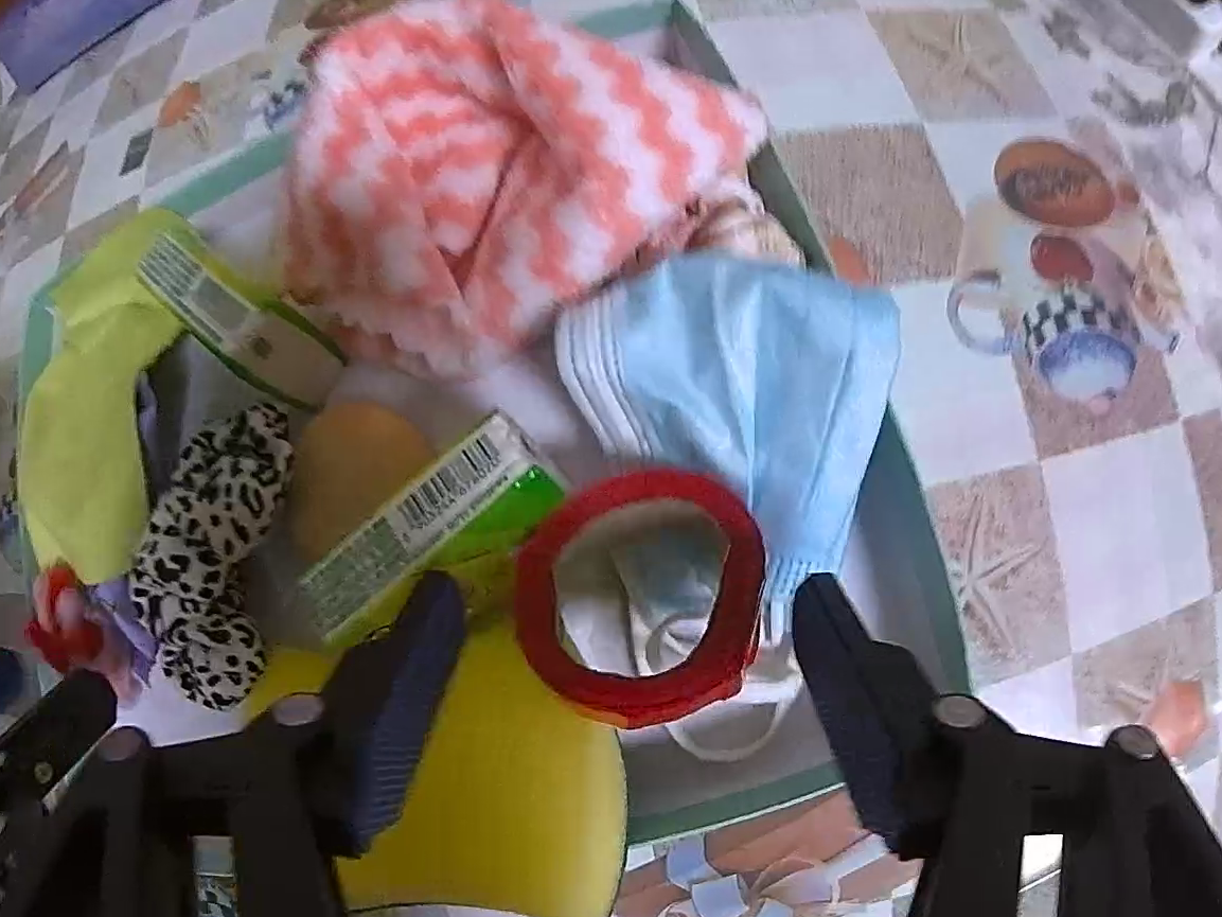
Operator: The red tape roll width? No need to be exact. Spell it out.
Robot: Five centimetres
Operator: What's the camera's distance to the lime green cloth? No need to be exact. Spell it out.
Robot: Sixteen centimetres
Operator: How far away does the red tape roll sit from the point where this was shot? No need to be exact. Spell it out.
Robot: Twelve centimetres
